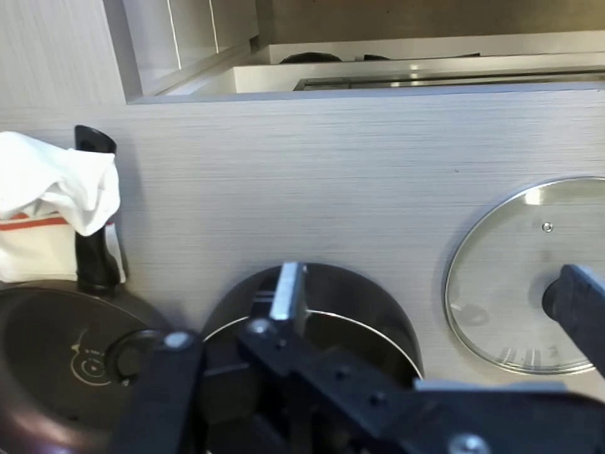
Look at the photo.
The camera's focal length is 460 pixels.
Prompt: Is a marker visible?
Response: No

Prompt: Find a pot and give the pixel.
Response: [348, 284]

